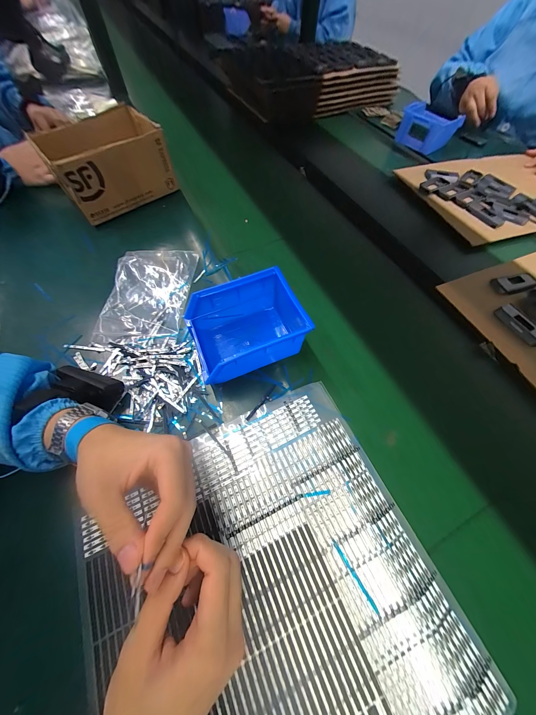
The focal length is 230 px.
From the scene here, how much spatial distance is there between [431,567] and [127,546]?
0.899 feet

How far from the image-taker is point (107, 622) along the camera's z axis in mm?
213

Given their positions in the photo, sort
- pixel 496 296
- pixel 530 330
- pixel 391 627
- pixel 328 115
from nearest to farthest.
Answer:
pixel 391 627 < pixel 530 330 < pixel 496 296 < pixel 328 115

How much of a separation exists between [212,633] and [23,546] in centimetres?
23.7

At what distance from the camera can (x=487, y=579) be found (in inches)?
9.27

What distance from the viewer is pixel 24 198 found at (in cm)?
51.1

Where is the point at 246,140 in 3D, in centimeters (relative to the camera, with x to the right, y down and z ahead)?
(-6.9, -70.1, 75.6)

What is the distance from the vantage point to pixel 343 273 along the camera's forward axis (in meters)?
0.486

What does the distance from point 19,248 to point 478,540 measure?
819 millimetres

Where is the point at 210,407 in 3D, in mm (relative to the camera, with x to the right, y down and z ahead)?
(-74, 64, 301)

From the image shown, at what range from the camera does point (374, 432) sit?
297mm

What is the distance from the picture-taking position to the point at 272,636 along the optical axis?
0.667 ft

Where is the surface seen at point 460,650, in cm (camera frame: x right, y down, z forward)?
(16.2, 24.8, 19.8)

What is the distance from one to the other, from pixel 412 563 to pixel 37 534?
384 mm

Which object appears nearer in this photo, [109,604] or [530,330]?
[109,604]

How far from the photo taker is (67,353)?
0.335 meters

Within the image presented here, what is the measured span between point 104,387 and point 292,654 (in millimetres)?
316

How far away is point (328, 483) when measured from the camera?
0.254 m

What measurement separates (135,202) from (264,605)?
2.139 ft

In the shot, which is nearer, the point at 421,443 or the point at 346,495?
the point at 346,495

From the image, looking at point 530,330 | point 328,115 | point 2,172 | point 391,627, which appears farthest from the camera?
point 328,115

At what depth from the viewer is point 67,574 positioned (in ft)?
0.783

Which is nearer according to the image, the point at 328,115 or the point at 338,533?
the point at 338,533
